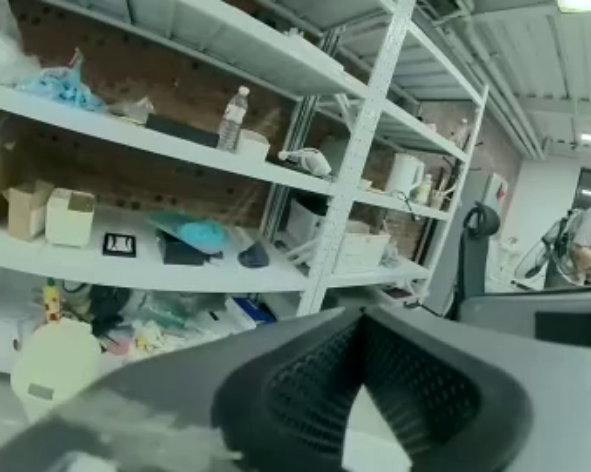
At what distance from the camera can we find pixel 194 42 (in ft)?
3.229

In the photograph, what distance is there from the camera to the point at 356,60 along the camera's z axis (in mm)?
1425

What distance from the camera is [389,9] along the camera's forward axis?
78.3 cm

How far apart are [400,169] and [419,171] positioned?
0.469 feet

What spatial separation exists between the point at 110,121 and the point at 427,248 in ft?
7.077

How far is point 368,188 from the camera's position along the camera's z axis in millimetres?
1172

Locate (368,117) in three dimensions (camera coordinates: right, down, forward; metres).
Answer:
(0.289, -0.478, 0.961)

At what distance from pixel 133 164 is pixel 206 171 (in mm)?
371

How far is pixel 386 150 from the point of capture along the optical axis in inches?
75.05

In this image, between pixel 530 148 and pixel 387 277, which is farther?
pixel 530 148

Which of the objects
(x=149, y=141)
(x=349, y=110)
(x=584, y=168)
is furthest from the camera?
(x=584, y=168)

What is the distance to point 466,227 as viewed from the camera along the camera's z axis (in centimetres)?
116.4

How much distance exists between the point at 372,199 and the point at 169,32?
1.178m

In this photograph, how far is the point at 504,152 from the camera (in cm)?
314.8

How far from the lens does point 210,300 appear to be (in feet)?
4.646

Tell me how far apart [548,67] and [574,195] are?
2904 millimetres

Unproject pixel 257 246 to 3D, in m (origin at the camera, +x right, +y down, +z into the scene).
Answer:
(-0.160, 0.045, 1.134)

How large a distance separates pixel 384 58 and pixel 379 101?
19.1 cm

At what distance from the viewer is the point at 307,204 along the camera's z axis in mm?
1554

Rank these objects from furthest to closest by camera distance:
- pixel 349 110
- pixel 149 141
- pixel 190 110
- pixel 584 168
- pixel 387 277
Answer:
pixel 584 168
pixel 387 277
pixel 190 110
pixel 349 110
pixel 149 141

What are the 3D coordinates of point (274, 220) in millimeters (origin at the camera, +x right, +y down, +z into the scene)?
(-125, -91, 1593)

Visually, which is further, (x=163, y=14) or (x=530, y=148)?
(x=530, y=148)
